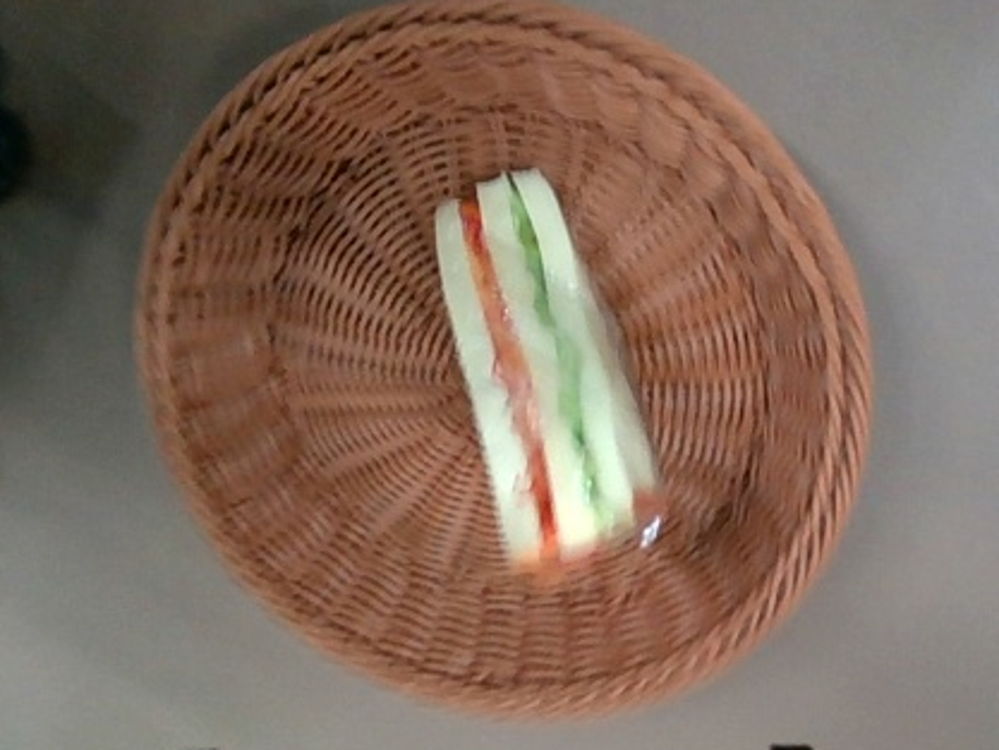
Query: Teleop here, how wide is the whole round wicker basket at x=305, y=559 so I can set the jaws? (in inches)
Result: My estimate is 11.2 in.
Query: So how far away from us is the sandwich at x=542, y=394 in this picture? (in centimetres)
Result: It's about 29.4 cm away.
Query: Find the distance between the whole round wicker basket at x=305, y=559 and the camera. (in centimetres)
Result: Depth: 41.2 cm.
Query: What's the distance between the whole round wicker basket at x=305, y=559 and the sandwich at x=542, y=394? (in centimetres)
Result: 17.8 cm
